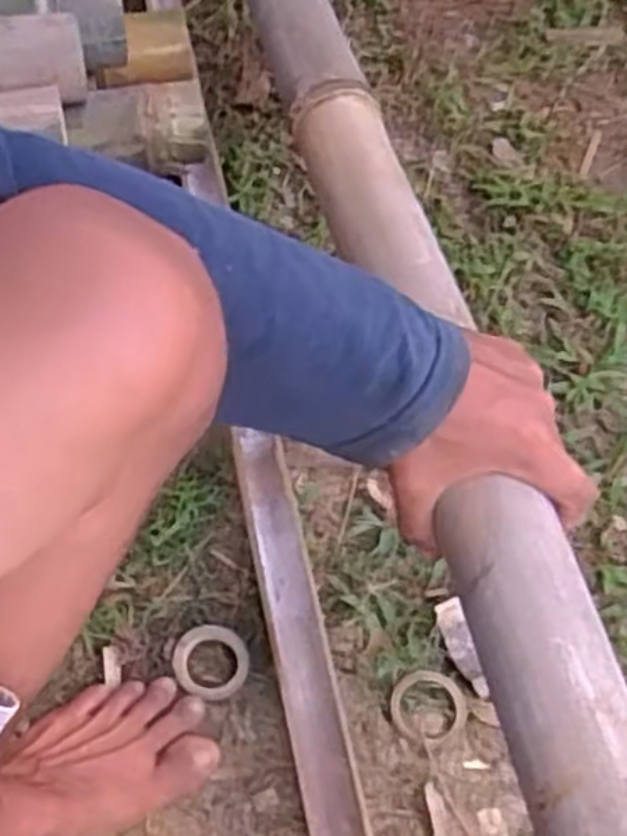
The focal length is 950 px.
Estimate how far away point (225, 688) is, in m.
0.694
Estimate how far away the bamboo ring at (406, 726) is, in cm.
68.3
